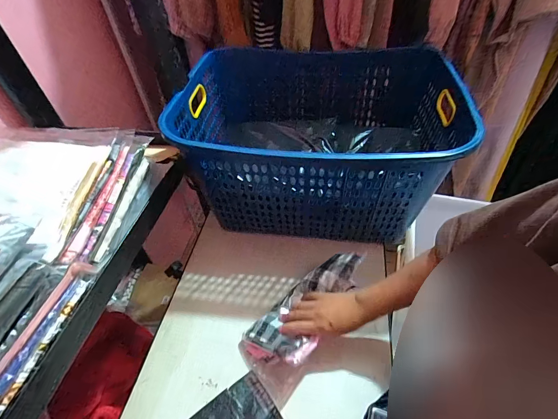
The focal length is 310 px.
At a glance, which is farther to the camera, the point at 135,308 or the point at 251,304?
the point at 135,308

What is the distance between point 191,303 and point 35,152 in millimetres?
386

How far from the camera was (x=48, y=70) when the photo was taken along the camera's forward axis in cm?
91.9

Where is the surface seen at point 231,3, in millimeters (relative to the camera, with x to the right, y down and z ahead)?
(-117, -511, 764)

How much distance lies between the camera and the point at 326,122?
0.74 metres

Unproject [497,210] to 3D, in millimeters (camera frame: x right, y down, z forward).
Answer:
(250, 1, 354)

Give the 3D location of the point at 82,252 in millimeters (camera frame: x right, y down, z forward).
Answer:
(-290, 63, 455)

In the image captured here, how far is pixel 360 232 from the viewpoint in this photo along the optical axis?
2.230ft

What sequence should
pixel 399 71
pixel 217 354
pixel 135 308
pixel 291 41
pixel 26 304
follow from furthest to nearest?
1. pixel 135 308
2. pixel 291 41
3. pixel 399 71
4. pixel 217 354
5. pixel 26 304

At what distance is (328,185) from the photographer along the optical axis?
0.56 meters

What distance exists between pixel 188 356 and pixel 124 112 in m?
0.90

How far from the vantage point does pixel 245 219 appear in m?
0.70

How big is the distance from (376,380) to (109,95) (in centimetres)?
112.3

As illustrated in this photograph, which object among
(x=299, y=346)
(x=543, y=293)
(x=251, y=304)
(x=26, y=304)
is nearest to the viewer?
(x=543, y=293)

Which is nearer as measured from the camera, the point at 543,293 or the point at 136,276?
the point at 543,293

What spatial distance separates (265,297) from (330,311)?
175 millimetres

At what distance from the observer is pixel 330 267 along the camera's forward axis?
606mm

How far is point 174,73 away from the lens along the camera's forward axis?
1.00 metres

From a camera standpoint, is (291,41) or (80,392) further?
(291,41)

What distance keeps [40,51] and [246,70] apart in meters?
0.62

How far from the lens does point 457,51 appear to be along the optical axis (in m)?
0.74

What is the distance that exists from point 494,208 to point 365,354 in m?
0.34

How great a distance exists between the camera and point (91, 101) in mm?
1024
